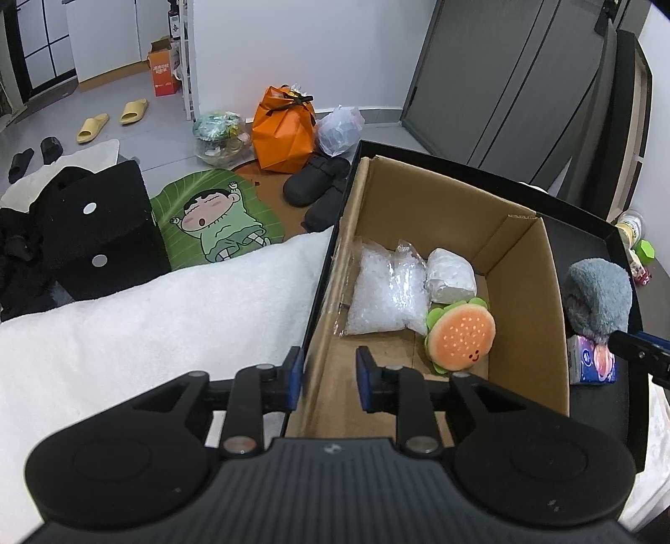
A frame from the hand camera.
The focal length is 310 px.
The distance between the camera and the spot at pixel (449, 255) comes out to 258 mm.
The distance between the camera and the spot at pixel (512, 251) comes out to 241 mm.
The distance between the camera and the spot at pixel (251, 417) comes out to 70 mm.
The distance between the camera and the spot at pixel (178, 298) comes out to 238 mm.
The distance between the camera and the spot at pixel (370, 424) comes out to 203 mm.
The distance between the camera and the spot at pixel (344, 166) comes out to 1023 mm.
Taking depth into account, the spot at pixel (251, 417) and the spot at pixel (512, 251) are 255 mm apart.
